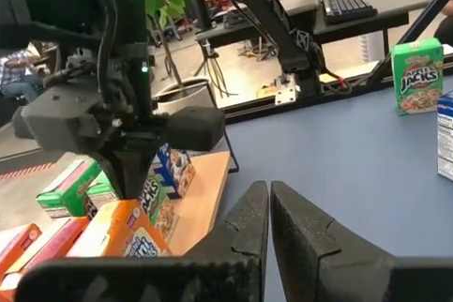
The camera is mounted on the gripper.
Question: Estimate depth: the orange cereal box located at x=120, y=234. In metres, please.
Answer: Around 0.265 m.

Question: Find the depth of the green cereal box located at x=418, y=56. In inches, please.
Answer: Around 19.6 in.

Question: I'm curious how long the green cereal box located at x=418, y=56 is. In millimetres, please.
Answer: Around 126 mm.

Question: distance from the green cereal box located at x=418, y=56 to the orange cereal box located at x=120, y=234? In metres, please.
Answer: Around 0.513 m.

